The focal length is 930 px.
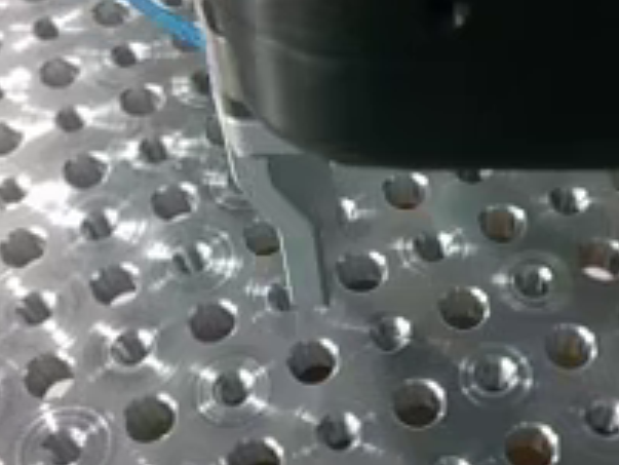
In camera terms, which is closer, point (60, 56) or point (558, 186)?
point (558, 186)

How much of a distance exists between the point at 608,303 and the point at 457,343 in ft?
0.093

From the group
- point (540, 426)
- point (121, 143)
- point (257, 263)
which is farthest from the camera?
point (121, 143)

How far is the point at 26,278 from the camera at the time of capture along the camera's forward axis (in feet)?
0.594

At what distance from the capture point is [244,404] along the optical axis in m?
0.161

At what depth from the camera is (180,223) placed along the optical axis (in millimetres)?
184

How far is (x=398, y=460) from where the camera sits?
0.499 feet

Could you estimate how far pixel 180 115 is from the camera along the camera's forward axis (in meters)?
0.200

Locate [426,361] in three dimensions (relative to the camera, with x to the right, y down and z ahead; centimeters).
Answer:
(2.0, 2.3, 16.1)

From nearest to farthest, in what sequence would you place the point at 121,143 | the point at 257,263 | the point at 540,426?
the point at 540,426 < the point at 257,263 < the point at 121,143

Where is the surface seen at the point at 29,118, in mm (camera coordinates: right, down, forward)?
(-57, -24, 204)

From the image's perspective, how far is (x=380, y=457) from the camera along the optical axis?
0.153m

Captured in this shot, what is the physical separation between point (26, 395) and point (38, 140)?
0.188 ft

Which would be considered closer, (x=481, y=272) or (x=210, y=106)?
(x=481, y=272)

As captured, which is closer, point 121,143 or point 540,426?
point 540,426

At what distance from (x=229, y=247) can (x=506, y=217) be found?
0.053 m

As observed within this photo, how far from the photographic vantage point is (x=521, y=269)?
17.0 centimetres

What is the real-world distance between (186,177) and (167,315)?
0.031 meters

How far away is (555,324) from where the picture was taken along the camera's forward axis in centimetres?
16.2

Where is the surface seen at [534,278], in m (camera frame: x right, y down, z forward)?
(0.041, 0.009, 0.169)

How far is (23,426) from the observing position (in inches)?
6.46

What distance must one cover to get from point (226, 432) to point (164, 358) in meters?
0.018
